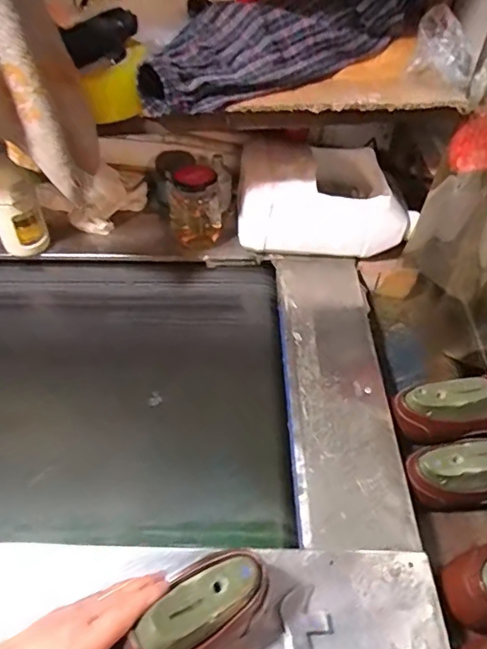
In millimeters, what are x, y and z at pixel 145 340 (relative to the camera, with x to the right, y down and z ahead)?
(-147, 24, 755)

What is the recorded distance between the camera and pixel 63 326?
0.778 meters

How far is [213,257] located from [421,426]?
1.391 ft

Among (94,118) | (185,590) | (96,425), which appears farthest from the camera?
(96,425)

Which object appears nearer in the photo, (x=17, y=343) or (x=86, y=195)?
(x=17, y=343)

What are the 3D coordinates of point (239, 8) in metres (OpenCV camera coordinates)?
(-0.006, -0.400, 0.672)

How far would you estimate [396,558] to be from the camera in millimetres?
532

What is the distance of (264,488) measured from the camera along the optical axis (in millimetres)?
603

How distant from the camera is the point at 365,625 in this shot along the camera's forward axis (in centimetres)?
49.5

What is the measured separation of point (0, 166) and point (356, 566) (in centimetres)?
69.5

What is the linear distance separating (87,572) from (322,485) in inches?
10.86

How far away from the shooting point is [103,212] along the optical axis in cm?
94.1

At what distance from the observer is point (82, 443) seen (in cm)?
65.7

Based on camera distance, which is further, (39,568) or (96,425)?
(96,425)

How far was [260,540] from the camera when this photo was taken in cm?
56.2

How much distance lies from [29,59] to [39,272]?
0.401 meters

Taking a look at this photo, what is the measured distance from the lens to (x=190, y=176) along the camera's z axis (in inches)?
31.75

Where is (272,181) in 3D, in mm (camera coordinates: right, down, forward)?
(43, -214, 786)

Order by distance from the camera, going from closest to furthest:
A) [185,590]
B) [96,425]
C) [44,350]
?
[185,590] → [96,425] → [44,350]

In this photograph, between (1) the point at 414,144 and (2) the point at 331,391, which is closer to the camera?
(2) the point at 331,391

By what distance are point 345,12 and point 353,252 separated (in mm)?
339

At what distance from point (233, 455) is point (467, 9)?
66.4cm

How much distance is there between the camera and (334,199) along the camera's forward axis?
0.809 metres
